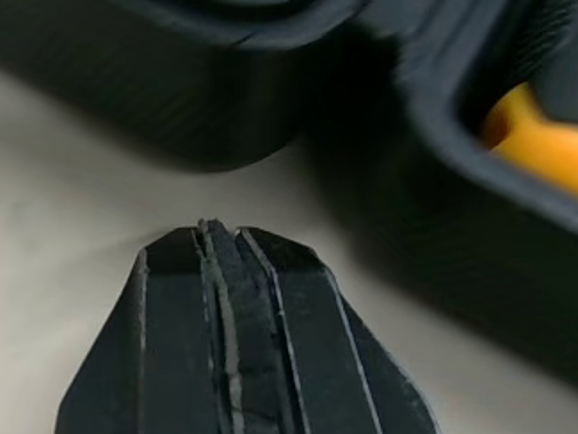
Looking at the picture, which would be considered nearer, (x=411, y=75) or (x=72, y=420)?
(x=72, y=420)

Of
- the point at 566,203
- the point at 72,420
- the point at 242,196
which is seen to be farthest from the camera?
the point at 242,196

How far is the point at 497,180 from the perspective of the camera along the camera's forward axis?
8.7 cm

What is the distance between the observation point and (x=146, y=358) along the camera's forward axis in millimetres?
61

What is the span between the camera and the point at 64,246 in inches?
4.04

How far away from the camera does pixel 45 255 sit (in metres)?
0.101

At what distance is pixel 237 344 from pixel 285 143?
0.184 ft

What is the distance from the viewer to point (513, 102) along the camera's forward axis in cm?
10.4

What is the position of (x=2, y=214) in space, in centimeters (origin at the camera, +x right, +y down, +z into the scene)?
(-4.4, -0.1, 10.3)

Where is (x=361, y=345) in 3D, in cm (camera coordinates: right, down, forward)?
(0.7, 1.2, 6.6)

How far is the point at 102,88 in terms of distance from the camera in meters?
0.107

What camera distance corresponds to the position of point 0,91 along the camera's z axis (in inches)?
4.57

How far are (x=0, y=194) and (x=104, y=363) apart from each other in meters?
0.053

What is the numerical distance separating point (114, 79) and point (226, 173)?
0.024m

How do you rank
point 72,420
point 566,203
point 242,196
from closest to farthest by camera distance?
point 72,420 < point 566,203 < point 242,196

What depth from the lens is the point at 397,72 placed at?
0.097 metres

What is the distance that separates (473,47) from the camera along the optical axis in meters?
0.102

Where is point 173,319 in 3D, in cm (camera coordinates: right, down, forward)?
(-1.1, 1.0, 6.5)

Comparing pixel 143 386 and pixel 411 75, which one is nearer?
pixel 143 386

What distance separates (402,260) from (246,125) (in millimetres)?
30

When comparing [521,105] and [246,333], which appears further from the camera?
[521,105]

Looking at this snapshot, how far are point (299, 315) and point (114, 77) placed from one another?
5.5 cm
